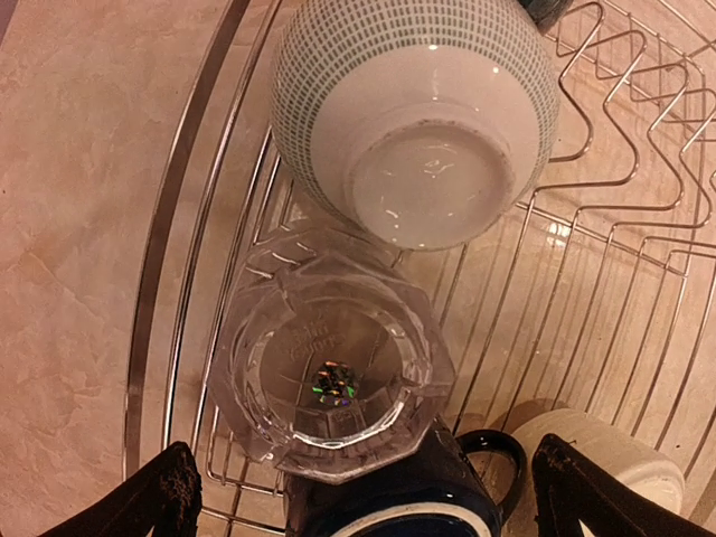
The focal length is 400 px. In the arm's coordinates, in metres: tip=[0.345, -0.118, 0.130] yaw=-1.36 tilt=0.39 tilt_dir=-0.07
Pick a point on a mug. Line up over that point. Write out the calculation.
Mug: at (431, 492)
Where the gripper would land: (359, 443)
Error right in the image ≈ 0.023 m
Error up in the image ≈ -0.024 m
Image right, in the arm's axes = (cos(yaw), sin(yaw)) = (cos(-1.36), sin(-1.36)) = (0.209, -0.978)
Image up, in the arm's axes = (-sin(yaw), cos(yaw)) = (0.978, 0.209)
Move = error right * image right + error up * image up = 0.023 * (0.209, -0.978) + (-0.024) * (0.978, 0.209) = (-0.019, -0.028) m
Goal = tip + move = (0.345, -0.118) + (-0.019, -0.028) = (0.326, -0.146) m
Length of the move = sqrt((-0.019)^2 + (-0.028)^2) = 0.034 m
Already lined up (within 0.02 m)? 0.034 >= 0.02, so no
